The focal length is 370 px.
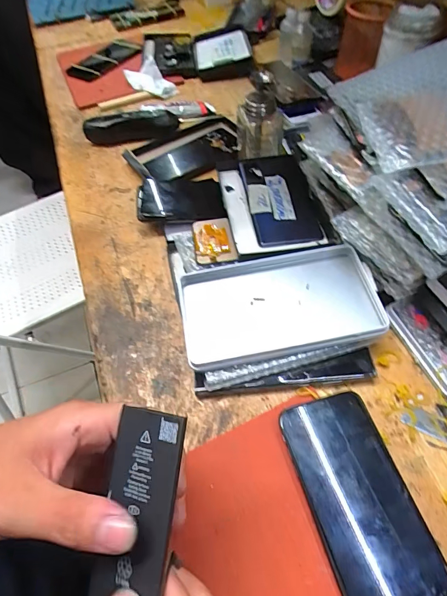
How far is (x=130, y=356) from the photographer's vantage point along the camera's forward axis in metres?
0.37

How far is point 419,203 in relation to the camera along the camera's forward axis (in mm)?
279

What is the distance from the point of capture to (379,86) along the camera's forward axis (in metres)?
0.32

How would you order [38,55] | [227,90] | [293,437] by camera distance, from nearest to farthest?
[293,437] < [227,90] < [38,55]

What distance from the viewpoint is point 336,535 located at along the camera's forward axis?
26.2 centimetres

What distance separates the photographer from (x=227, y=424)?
1.071ft

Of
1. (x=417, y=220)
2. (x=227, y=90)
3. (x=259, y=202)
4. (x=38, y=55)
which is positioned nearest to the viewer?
(x=417, y=220)

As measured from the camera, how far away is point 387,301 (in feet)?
1.22

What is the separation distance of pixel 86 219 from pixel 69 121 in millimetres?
245

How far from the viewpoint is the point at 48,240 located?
0.87 m

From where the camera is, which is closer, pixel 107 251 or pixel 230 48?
pixel 107 251

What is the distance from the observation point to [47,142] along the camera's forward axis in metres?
1.32

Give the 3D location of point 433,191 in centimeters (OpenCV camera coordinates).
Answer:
(15.8, -8.1, 28.1)

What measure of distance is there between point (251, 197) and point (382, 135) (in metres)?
0.18

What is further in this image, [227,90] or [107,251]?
[227,90]

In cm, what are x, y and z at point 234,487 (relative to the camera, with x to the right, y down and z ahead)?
(0.8, 14.7, 28.8)

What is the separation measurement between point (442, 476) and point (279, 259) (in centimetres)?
23.2

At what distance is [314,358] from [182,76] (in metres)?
0.59

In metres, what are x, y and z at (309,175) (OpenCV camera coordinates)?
(0.099, -0.142, 0.427)

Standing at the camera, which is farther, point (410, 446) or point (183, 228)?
point (183, 228)

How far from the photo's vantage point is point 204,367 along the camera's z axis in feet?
1.07

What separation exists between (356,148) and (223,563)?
0.36 m

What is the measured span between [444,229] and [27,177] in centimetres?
154.9
